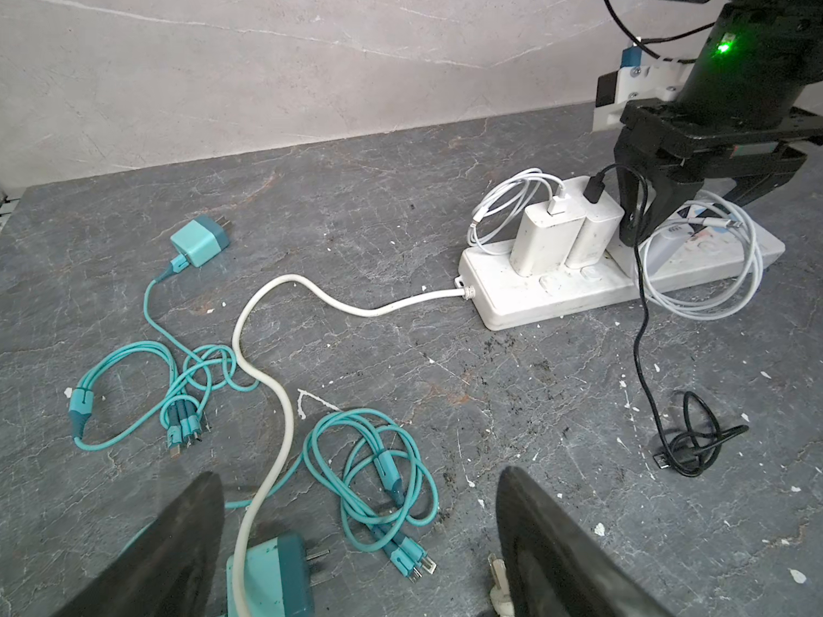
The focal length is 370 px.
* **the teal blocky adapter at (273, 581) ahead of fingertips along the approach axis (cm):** 6
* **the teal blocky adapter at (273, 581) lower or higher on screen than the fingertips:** lower
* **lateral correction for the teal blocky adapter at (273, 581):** left
